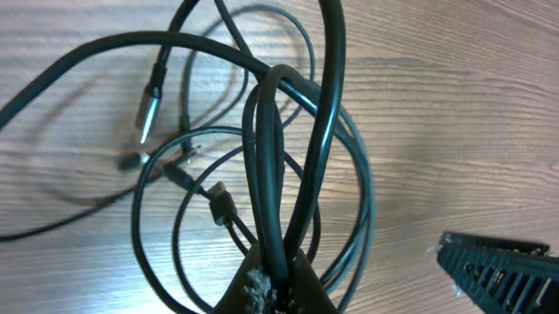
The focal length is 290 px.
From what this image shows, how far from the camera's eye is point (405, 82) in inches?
13.35

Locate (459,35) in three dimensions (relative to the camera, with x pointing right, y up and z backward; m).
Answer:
(0.228, 0.154, -0.361)

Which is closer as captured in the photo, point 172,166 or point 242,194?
point 172,166

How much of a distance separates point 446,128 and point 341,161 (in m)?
0.165

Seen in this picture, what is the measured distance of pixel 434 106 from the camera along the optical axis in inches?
14.25

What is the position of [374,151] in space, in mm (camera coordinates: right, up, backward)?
(111, 7, -336)

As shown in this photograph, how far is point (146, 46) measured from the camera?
0.233 metres

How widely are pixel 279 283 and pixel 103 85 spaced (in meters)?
0.224

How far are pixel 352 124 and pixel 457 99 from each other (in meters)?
0.171

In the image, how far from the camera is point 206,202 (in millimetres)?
270

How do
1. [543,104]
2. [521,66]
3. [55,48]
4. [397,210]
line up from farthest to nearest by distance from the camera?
[543,104]
[521,66]
[397,210]
[55,48]

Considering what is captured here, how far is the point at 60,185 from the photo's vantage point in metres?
0.224

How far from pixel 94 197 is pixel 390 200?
12.32 inches

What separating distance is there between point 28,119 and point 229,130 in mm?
148

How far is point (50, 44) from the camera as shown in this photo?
210 millimetres

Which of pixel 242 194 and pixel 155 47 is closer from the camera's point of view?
pixel 155 47

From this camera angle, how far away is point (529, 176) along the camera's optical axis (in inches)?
18.34

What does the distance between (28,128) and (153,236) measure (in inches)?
4.90

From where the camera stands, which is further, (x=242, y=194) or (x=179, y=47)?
(x=242, y=194)

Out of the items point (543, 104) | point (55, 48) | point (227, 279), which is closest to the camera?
point (55, 48)

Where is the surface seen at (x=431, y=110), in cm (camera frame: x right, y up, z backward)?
(19.1, 5.9, -36.1)

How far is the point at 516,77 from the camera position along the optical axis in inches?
16.39

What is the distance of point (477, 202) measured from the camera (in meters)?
0.424
